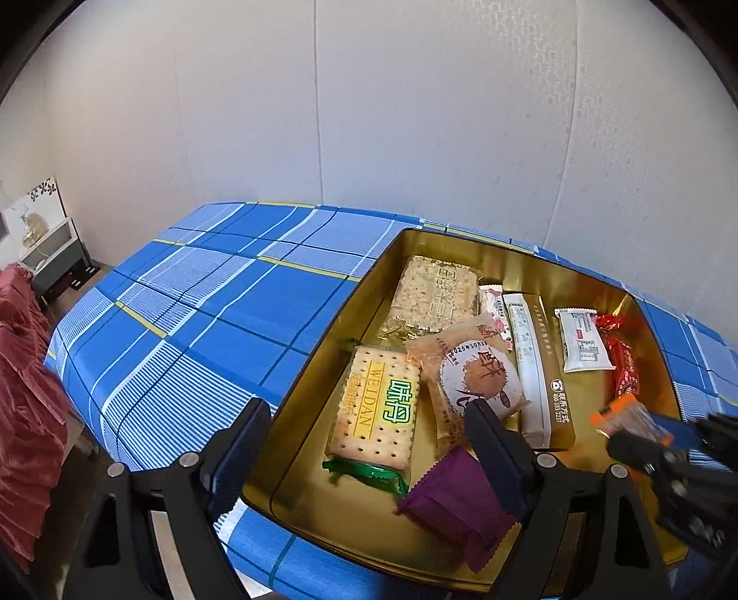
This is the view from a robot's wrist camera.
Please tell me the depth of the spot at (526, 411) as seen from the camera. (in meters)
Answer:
0.17 m.
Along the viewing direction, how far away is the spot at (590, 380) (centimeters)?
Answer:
19 cm.
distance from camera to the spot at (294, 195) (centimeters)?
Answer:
49 cm.
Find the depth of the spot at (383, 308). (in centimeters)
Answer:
26 cm.
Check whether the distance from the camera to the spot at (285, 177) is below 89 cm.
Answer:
Yes.
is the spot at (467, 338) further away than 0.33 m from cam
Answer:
No.
